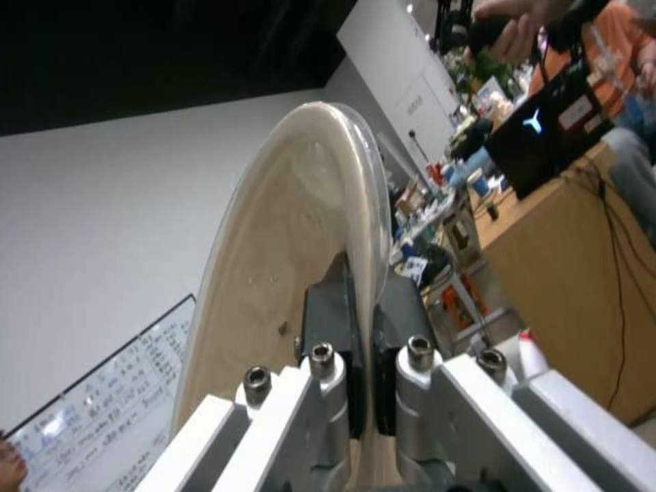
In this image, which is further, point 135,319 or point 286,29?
point 286,29

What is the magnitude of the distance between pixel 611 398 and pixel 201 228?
2.999 meters

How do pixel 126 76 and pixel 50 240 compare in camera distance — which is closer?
pixel 50 240

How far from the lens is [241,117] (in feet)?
14.099

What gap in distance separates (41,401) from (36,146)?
1438 millimetres

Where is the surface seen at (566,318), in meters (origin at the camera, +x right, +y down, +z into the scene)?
(0.897, 0.185, 1.244)

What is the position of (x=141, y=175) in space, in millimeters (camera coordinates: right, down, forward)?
(-1646, -507, 2933)

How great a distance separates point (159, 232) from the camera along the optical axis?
2828mm

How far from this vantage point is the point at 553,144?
48.36 inches

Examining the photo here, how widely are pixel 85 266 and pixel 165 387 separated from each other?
854mm

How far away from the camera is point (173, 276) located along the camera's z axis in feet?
9.020

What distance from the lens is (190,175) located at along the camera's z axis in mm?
3322

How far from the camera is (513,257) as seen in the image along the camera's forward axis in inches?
50.40

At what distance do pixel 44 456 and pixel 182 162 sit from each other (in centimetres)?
216.6

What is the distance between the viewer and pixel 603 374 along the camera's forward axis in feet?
4.042

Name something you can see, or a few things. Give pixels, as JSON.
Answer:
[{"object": "lid", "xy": [294, 239]}]

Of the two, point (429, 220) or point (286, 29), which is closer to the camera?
point (429, 220)

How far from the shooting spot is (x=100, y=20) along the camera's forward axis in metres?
3.285
